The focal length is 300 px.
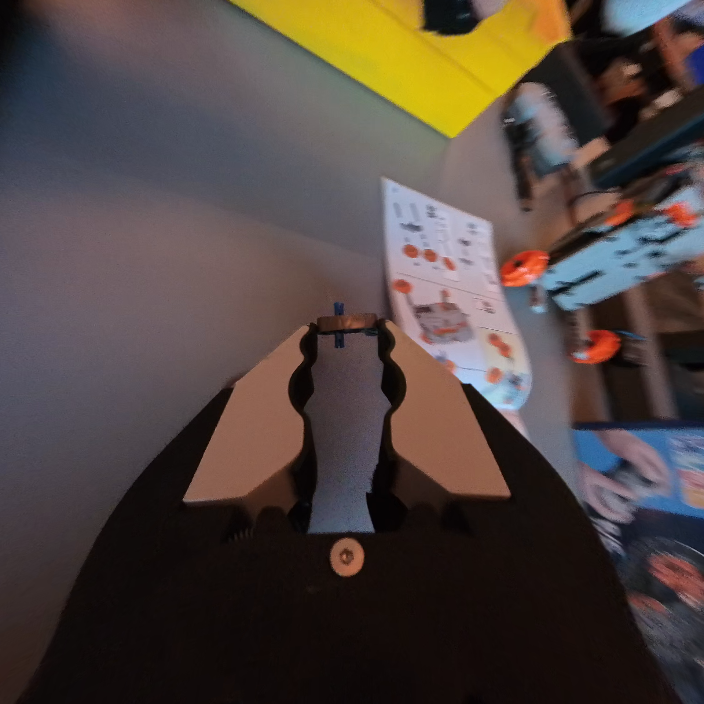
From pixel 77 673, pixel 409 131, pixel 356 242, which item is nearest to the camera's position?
pixel 77 673

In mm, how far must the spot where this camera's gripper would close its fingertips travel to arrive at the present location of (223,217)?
99

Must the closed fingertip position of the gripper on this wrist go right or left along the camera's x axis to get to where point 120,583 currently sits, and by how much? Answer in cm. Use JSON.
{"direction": "left", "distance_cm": 3.8}

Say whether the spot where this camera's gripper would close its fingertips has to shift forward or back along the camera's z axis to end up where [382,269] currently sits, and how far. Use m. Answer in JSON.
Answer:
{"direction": "forward", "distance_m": 0.065}

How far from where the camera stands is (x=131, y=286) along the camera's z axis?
14.2 cm

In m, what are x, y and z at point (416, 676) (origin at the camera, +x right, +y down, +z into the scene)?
(0.008, 0.042, 0.039)

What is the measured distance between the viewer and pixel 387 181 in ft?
0.793

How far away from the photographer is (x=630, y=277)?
10.43 inches

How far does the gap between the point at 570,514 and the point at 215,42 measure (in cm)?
30.9

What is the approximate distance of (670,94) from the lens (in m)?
1.929

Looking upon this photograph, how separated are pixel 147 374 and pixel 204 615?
121mm

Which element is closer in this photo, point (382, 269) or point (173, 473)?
point (173, 473)

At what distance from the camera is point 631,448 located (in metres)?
0.238

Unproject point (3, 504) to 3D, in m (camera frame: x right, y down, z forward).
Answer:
(-0.126, 0.055, 0.106)

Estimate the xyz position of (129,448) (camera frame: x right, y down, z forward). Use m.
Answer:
(-0.096, 0.042, 0.127)

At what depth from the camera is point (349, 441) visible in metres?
0.174

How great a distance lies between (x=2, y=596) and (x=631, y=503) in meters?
0.366

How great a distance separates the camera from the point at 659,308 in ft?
8.244

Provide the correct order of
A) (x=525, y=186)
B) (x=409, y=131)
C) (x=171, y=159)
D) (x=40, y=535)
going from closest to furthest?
(x=40, y=535), (x=171, y=159), (x=409, y=131), (x=525, y=186)

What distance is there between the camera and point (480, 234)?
285 mm

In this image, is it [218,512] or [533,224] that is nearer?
[218,512]

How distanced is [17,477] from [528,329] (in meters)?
0.351

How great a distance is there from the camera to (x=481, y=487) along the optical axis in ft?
0.214

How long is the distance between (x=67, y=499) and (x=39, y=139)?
0.536ft

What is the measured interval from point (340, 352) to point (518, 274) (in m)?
0.182

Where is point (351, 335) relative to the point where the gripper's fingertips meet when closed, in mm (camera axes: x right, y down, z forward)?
(1, 3, 40)

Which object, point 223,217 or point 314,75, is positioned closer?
point 223,217
